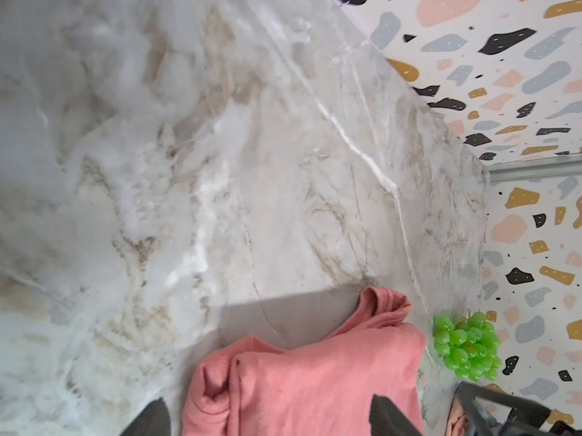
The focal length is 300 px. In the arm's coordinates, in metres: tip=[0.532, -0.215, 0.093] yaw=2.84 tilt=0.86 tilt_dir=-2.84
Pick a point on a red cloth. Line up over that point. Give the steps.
Red cloth: pixel (275, 427)
Where the gripper would land: (160, 349)
Offset right in the picture ≈ 0.053 m
Offset up in the picture ≈ -0.046 m
Picture right, in the arm's axes = (cos(yaw), sin(yaw)) = (cos(2.84), sin(2.84)) = (-0.955, 0.297)
Picture up, in the arm's axes = (-sin(yaw), cos(yaw)) = (-0.297, -0.955)
Move = offset right × picture right + offset up × picture up = 0.053 × (-0.955, 0.297) + (-0.046) × (-0.297, -0.955) = (-0.037, 0.060) m
Goal = tip + move = (0.532, -0.215) + (-0.037, 0.060) = (0.495, -0.155) m
Distance to move = √((-0.037)² + 0.060²) = 0.070 m
Lined up before the move (within 0.02 m)? 0.070 ≥ 0.02, so no
